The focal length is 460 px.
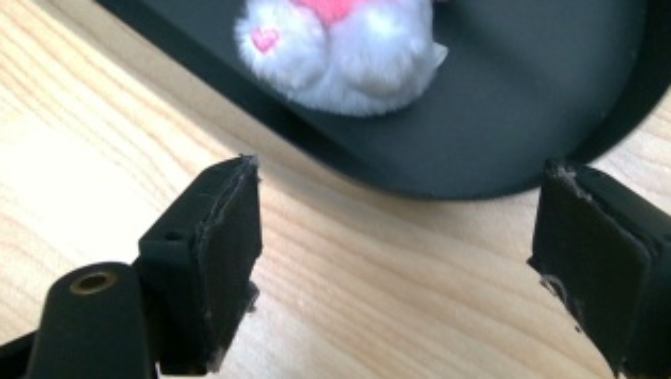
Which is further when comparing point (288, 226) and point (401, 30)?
point (288, 226)

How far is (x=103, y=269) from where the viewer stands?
7.1cm

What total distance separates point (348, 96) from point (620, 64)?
0.346ft

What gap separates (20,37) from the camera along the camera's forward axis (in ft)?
0.56

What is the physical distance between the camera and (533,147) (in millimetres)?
158

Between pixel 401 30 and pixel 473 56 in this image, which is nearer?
pixel 401 30

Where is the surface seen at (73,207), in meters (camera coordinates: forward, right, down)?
(0.167, -0.092, 0.006)

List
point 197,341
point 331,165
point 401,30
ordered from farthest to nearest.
point 331,165 → point 401,30 → point 197,341

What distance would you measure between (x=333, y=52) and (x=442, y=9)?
0.07m

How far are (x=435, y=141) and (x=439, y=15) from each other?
4.6 centimetres

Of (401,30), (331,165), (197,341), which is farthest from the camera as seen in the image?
(331,165)

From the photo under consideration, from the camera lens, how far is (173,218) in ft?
0.25

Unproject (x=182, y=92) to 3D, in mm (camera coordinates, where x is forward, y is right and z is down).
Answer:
(167, -55, -35)

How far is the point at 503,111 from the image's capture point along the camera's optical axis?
0.16 meters

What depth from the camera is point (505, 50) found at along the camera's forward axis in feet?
0.53

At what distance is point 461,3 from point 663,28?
2.62 inches

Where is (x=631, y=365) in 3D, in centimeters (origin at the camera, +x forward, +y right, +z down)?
(7.1, 4.7, 2.8)

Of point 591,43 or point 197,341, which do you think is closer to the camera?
point 197,341

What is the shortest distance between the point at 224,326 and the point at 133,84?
0.12 m

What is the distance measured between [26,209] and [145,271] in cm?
12.7

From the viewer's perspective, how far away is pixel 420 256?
0.528ft

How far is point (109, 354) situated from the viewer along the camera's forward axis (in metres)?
0.06

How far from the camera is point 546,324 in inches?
6.23
